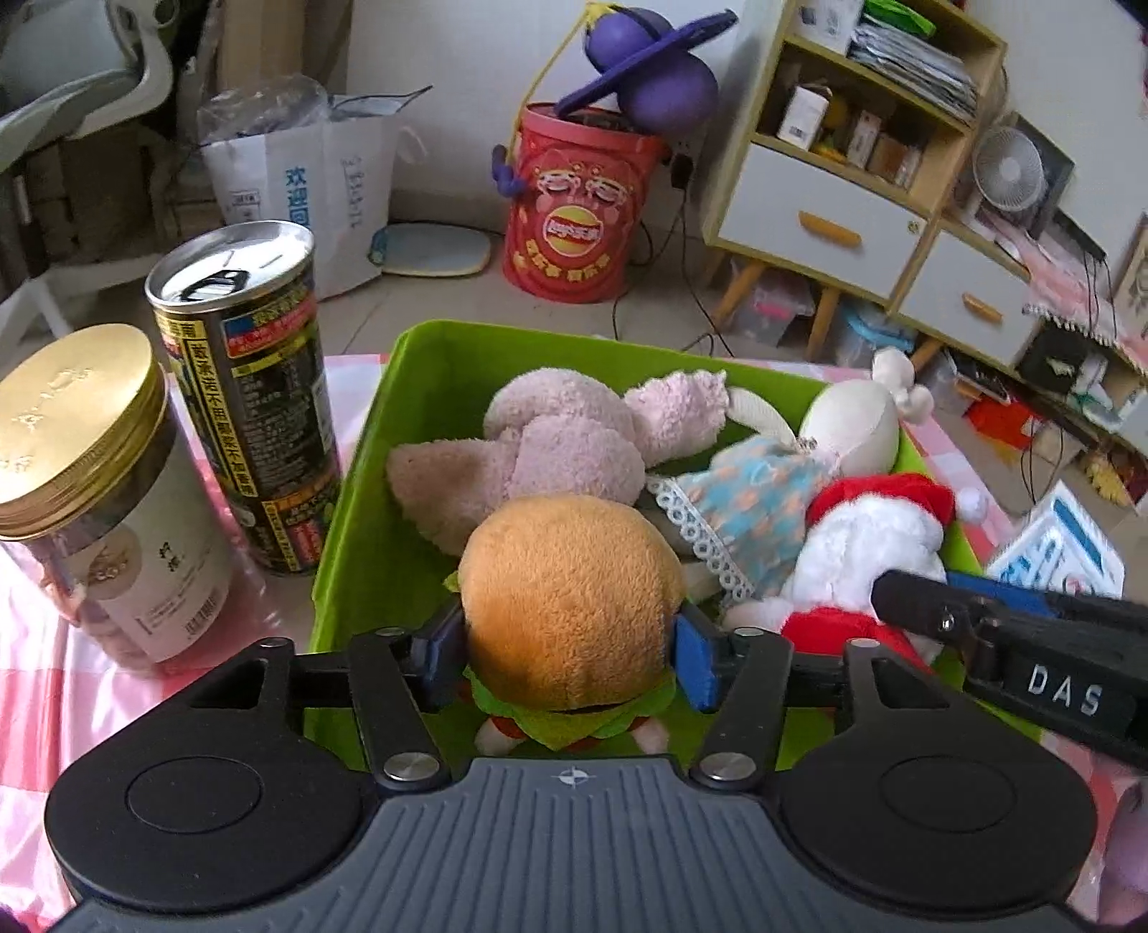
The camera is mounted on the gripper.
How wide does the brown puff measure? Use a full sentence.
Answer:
The breadth of the brown puff is about 55 mm.
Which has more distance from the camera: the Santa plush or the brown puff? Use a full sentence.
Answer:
Of the brown puff and the Santa plush, the more remote from the camera is the Santa plush.
